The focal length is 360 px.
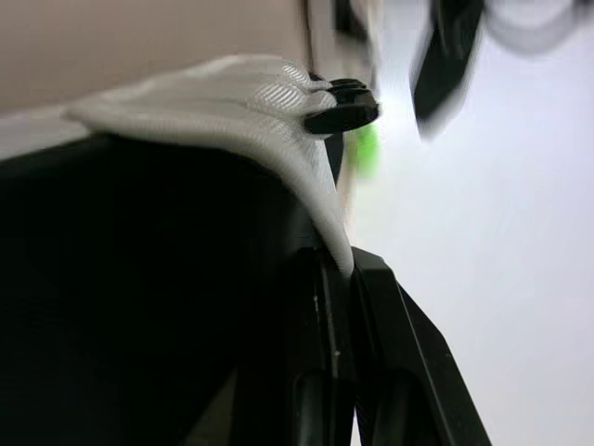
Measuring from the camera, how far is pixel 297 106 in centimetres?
8.0

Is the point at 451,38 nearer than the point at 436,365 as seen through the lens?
No

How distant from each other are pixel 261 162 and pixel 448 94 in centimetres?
14.9

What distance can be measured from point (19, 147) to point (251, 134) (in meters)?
0.06

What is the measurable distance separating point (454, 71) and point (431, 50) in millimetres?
16

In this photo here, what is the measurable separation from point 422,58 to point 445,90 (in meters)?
0.02

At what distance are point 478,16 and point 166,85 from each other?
0.15 metres

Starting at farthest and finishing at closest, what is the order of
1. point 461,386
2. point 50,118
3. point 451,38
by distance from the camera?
point 451,38, point 50,118, point 461,386

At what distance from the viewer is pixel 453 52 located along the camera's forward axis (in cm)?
17.8

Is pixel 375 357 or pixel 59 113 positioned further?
pixel 59 113

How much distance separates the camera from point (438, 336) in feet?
0.21

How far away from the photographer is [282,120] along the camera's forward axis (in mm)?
77

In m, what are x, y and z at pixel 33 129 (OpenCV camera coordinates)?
(-0.070, -0.025, 0.096)

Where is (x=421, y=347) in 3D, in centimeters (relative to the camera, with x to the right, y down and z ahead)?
(2.1, 2.1, 6.2)

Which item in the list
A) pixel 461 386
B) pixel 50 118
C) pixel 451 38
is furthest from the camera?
pixel 451 38

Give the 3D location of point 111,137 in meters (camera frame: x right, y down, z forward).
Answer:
(-0.043, -0.020, 0.083)

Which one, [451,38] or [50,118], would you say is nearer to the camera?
[50,118]

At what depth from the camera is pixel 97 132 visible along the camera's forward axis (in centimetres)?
8.8

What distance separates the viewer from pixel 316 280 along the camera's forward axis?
0.229 feet

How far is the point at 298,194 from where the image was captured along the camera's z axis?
0.239 ft

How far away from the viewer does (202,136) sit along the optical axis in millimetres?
70

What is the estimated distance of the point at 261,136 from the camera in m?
0.07

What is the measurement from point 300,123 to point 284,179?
0.053 ft
